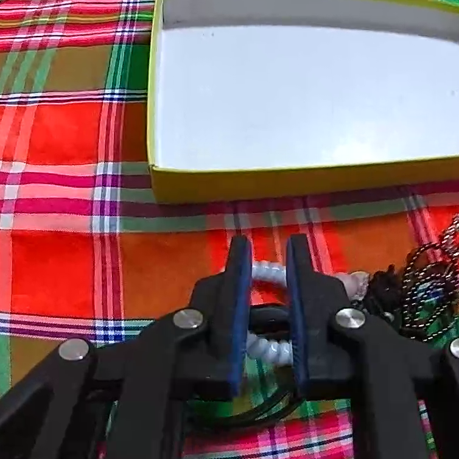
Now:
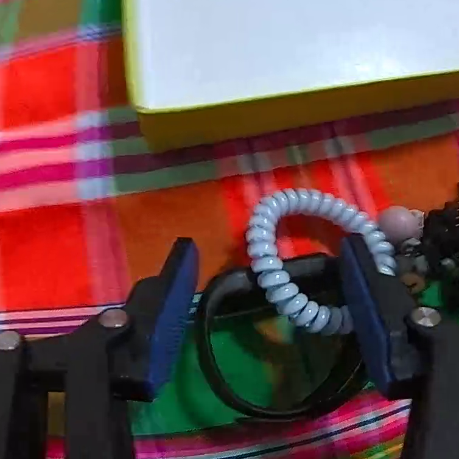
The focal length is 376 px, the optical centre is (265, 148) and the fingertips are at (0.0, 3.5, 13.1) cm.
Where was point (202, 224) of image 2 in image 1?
[189, 266]
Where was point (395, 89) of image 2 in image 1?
[362, 173]
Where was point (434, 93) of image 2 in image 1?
[397, 177]
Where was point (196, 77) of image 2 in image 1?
[200, 142]
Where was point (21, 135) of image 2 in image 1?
[43, 169]
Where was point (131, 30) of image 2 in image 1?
[151, 99]
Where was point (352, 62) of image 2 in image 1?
[329, 147]
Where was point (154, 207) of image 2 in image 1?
[152, 247]
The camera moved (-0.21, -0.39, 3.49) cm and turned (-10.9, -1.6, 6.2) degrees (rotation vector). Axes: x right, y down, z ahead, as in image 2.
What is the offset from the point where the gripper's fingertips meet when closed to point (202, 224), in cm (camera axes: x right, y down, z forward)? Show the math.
In image 1: (189, 266)
Lens distortion: too large to triangulate
Depth by eye ≈ 13.8 cm
Right of the camera = (x − centre x) × depth / focal length = (202 − 265) × 13.8 / 376 = -2.3 cm
Down from the camera = (y − centre y) × depth / focal length = (224 − 148) × 13.8 / 376 = 2.8 cm
Offset = (right, down, depth) − fingertips = (-2.3, 2.8, 13.8) − (0.0, 3.5, 13.1) = (-2.3, -0.7, 0.7) cm
Between the fingers? maybe
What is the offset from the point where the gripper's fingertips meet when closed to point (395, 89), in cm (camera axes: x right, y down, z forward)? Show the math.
In image 1: (362, 173)
Lens distortion: too large to triangulate
Depth by eye ≈ 14.1 cm
Right of the camera ≈ 5.1 cm
Down from the camera ≈ -2.3 cm
Offset = (right, down, depth) − fingertips = (5.1, -2.3, 14.1) − (0.0, 3.5, 13.1) = (5.1, -5.8, 1.0) cm
Between the fingers? no
